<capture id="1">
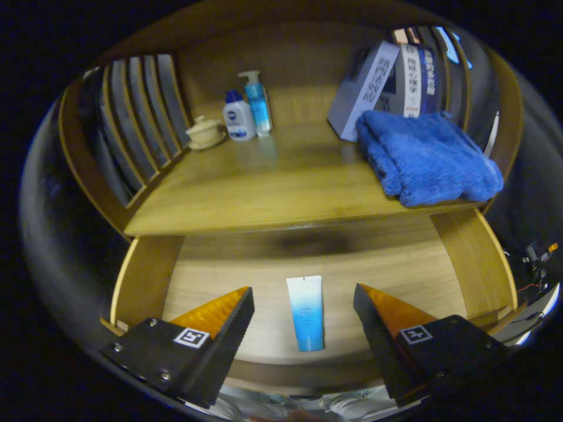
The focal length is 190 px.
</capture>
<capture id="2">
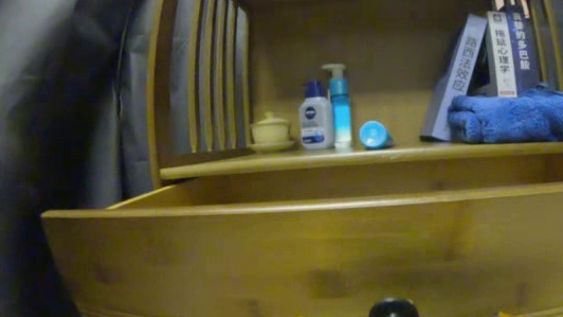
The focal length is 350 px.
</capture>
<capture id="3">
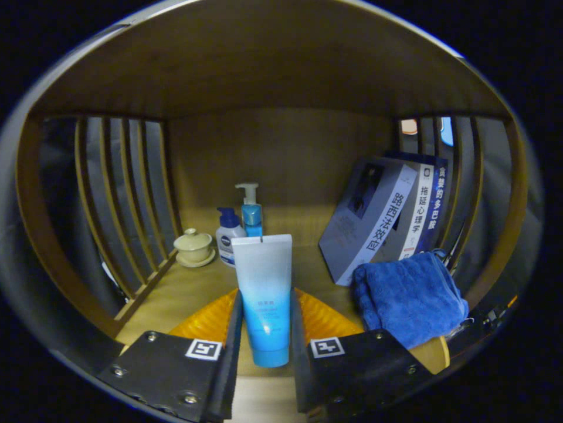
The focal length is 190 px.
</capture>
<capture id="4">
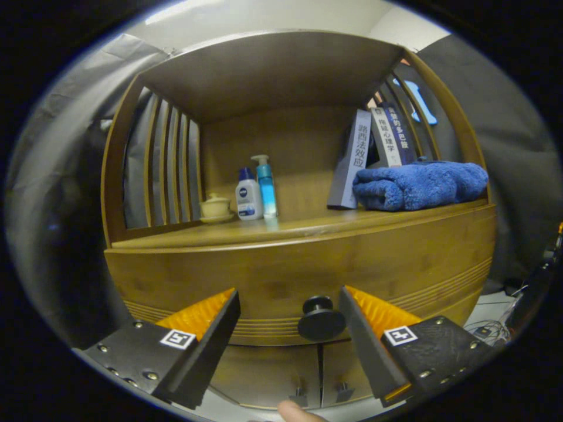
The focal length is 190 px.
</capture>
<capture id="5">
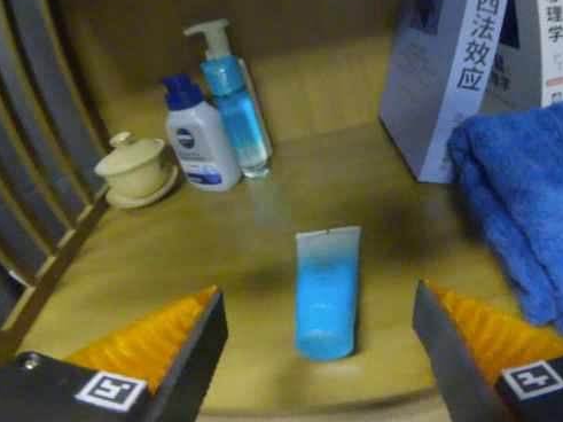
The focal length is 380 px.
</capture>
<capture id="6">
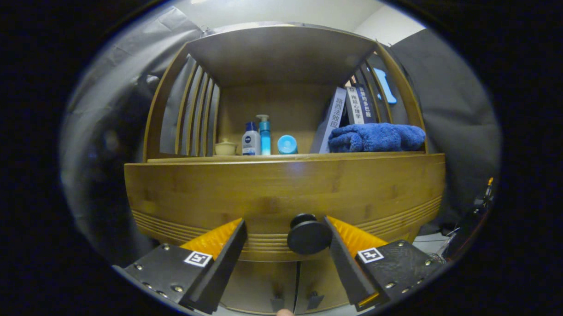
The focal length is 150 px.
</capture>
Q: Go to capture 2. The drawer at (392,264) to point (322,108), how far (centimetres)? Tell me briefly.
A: Best guess: 47.4 cm.
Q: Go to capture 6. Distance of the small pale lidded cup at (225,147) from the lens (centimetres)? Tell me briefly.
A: That's 43.8 cm.
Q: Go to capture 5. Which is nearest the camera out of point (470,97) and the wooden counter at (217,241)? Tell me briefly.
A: Point (470,97) sits closer.
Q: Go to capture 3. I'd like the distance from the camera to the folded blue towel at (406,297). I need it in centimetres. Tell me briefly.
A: About 19.1 cm.
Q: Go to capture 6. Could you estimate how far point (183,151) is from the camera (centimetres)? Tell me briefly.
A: Point (183,151) sits about 33.5 cm away.
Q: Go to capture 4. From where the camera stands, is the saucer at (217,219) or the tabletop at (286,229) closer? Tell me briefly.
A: The tabletop.
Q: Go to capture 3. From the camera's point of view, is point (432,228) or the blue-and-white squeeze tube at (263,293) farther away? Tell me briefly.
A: Point (432,228), I'd say.
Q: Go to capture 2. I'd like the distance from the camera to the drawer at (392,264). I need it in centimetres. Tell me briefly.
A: 14.7 cm or so.
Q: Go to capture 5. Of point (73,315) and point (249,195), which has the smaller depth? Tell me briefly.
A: Should be point (73,315).
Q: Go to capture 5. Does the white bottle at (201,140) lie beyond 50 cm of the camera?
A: no
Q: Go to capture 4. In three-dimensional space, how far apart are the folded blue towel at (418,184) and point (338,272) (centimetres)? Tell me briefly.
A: Estimated: 12.8 cm.
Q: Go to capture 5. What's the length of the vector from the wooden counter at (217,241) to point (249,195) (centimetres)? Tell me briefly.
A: About 6.8 cm apart.
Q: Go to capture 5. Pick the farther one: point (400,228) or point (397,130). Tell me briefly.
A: Probably point (397,130).
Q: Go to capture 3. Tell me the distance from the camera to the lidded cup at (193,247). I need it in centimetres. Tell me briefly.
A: About 32.7 cm from the camera.
